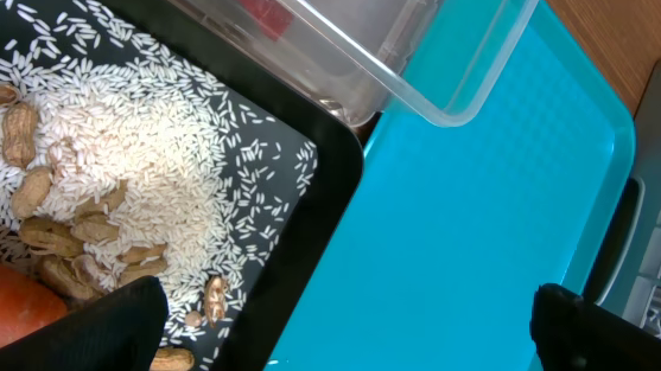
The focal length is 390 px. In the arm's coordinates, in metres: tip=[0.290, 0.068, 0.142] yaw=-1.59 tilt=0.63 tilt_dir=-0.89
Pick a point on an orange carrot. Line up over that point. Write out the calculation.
Orange carrot: at (14, 306)
Going straight down, the gripper lands at: (224, 201)
Error right in the image ~ -0.091 m
Error up in the image ~ -0.033 m
Image right, in the arm's axes = (cos(yaw), sin(yaw)) = (cos(-1.59), sin(-1.59)) = (-0.019, -1.000)
Image up, in the arm's axes = (-sin(yaw), cos(yaw)) = (1.000, -0.019)
Move = error right * image right + error up * image up = -0.091 * (-0.019, -1.000) + (-0.033) * (1.000, -0.019) = (-0.031, 0.092) m
Goal = tip + move = (0.290, 0.068) + (-0.031, 0.092) = (0.259, 0.160) m
Length of the move = sqrt((-0.031)**2 + 0.092**2) = 0.097 m
Lined up before moving (within 0.02 m)? 0.097 >= 0.02, so no
